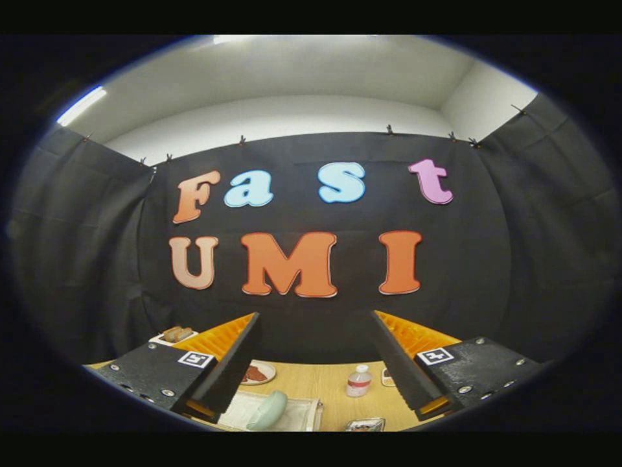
How far is the point at [134, 306] from me, looking through this camera? Reply in plain English. Answer: Its depth is about 732 mm.
If I'm looking through this camera, how far away is the point at [352, 128]? Reply in plain English. Answer: The depth is 1429 mm.
i need the depth for the point at [393, 190]
Reply in plain English. Answer: Somewhere near 830 mm.
